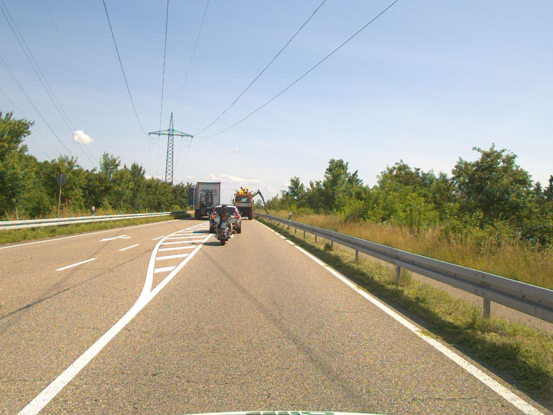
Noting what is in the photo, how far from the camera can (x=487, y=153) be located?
36423 millimetres

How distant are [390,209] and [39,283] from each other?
1056 inches

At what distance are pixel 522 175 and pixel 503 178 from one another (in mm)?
3046

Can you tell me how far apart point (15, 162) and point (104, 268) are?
64.0 ft

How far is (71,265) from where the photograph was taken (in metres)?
13.7

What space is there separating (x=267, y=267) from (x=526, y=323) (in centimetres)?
753

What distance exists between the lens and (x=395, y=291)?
9.96 meters

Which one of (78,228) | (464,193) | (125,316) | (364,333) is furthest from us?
(464,193)

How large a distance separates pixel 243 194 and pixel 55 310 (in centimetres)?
6057

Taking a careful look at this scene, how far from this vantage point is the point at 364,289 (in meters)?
10.8

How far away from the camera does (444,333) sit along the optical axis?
276 inches

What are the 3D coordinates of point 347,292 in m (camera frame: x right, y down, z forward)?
(1.30, 1.50, 10.35)

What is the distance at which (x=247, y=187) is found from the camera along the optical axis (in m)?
69.2

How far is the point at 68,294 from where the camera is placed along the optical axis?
9.44 metres

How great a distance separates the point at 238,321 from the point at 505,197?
29268mm

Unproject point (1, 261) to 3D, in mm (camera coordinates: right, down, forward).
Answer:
(-7106, 1337, 14211)

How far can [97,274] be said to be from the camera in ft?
40.1

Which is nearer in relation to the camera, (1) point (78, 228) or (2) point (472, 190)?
(1) point (78, 228)

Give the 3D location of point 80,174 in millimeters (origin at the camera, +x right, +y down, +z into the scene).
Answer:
(-16937, -2729, 47649)

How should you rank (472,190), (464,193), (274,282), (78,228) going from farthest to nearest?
(464,193)
(472,190)
(78,228)
(274,282)

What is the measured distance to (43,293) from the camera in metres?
9.58

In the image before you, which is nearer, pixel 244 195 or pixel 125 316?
pixel 125 316

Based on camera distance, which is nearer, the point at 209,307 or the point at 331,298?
the point at 209,307
